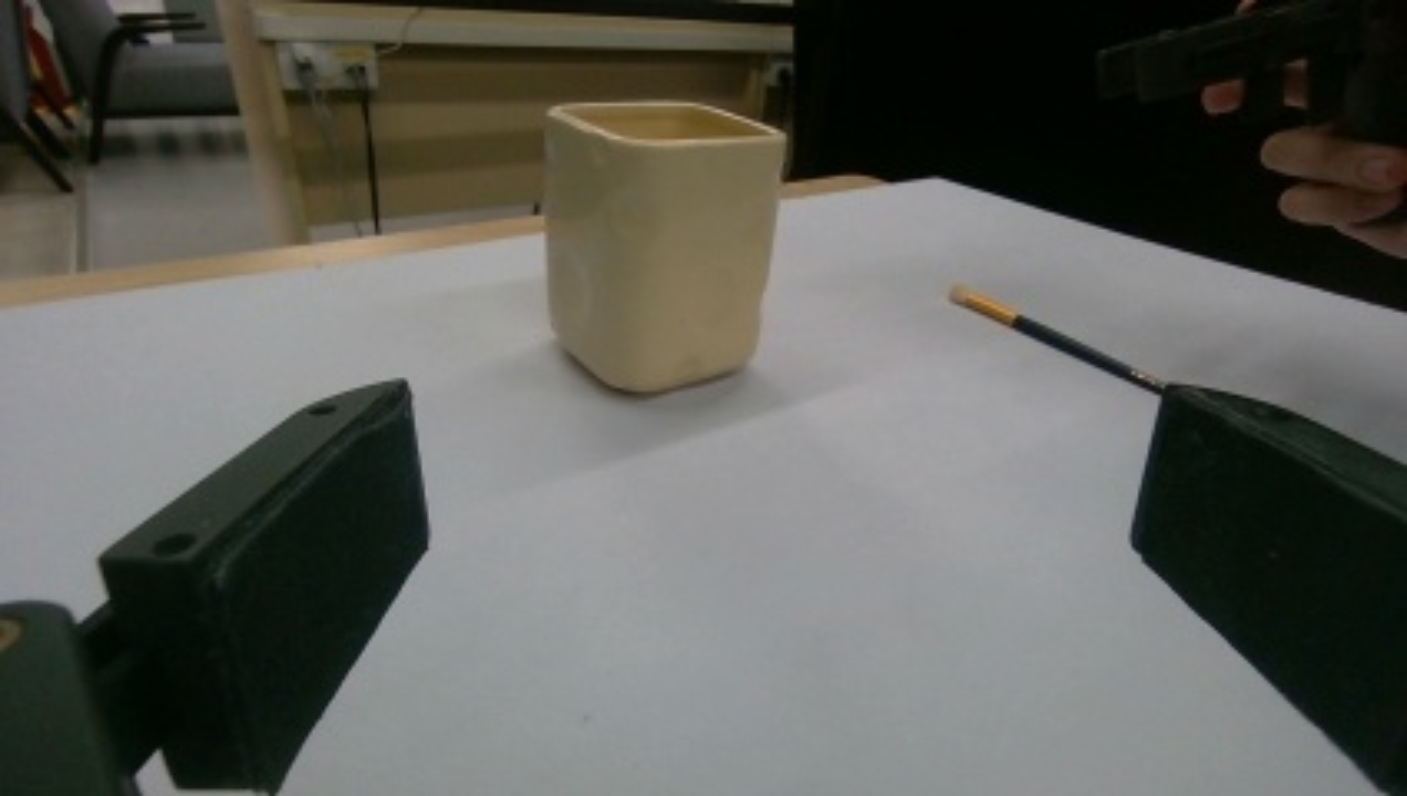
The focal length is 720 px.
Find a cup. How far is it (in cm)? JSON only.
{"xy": [665, 240], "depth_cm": 28.1}
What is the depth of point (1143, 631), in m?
0.226
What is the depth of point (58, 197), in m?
2.565
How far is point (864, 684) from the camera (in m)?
0.201
